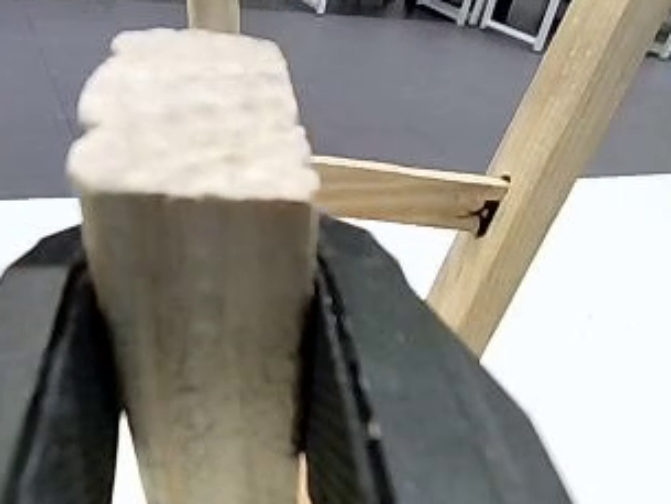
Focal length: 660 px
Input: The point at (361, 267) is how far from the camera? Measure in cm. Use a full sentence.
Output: Looking through the camera, the point at (361, 267) is about 7.5 cm away.
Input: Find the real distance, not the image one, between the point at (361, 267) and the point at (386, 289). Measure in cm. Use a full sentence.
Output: distance from the point at (361, 267) to the point at (386, 289) is roughly 0.4 cm
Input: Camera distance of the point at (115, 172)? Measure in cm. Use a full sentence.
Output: The range from the camera to the point at (115, 172) is 6.3 cm.
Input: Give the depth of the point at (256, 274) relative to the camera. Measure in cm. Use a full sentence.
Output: Seen from the camera, the point at (256, 274) lies at a depth of 6.9 cm.
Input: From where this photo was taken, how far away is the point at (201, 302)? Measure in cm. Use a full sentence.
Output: From the viewpoint of this photo, the point at (201, 302) is 7.0 cm away.
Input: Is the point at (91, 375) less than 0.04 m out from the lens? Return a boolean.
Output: False
